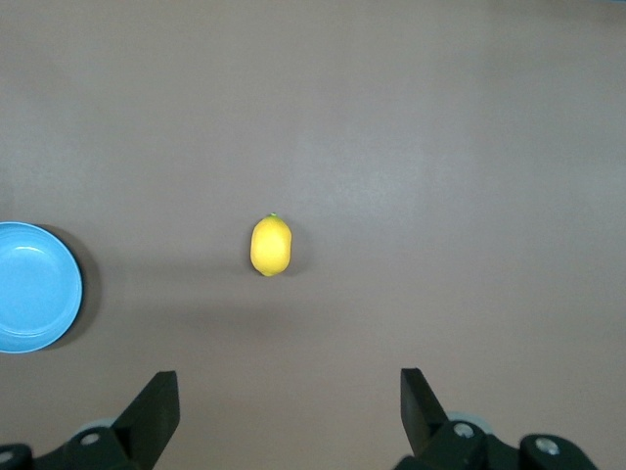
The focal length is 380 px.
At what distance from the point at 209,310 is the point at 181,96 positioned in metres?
0.334

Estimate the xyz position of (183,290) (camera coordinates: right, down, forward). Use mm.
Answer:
(-206, 84, 590)

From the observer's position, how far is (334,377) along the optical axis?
1.984ft

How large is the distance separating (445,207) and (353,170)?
15.7cm

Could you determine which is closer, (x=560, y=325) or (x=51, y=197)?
(x=51, y=197)

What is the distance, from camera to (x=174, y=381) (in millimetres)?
147

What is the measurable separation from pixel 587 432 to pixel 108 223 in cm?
84.7

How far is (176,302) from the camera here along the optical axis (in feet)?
1.938

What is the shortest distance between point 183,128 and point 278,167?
15.7 cm

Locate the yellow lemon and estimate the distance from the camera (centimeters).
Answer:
(271, 246), 53.0 centimeters

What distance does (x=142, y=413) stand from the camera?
0.386ft

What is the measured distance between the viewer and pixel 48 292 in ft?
1.876

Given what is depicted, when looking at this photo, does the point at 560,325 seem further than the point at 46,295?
Yes

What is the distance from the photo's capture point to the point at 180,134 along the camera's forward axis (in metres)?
0.580

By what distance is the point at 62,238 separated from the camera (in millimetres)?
579

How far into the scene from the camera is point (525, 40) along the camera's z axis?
1.938ft

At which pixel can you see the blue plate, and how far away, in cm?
(34, 286), 57.1 cm

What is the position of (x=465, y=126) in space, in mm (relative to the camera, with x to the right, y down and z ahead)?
(236, -173, 594)
